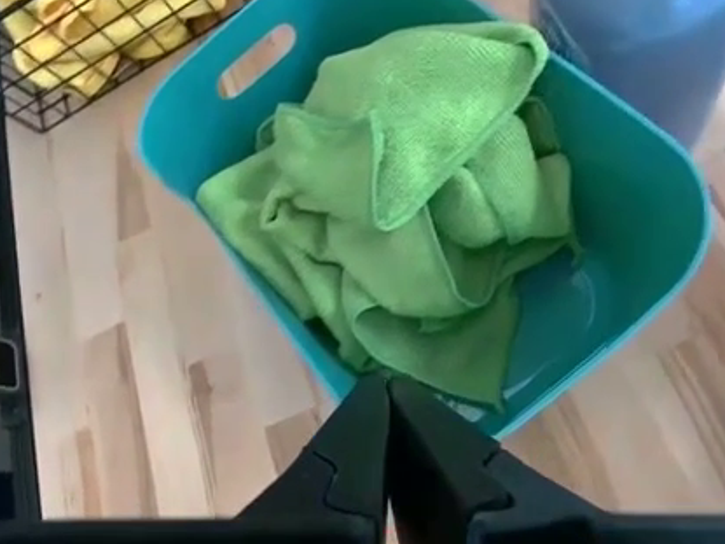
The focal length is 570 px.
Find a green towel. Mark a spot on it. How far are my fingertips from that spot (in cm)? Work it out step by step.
Where the fingertips would meet: pixel (392, 402), depth ≈ 10.9 cm
Green towel: pixel (393, 205), depth ≈ 26.5 cm
Ahead = object depth - fingertip depth = 26.5 - 10.9 = 15.6 cm
Right of the fingertips ≈ 1.6 cm
Down from the fingertips ≈ -6.5 cm
Straight-line distance = sqrt(ahead^2 + right^2 + down^2) = sqrt(15.6^2 + 1.6^2 + (-6.5)^2) = 17.0 cm
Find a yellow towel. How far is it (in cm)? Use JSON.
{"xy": [72, 16], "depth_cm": 45.1}
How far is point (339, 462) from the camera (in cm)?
7.1
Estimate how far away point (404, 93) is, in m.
0.271
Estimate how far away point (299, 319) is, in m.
0.335
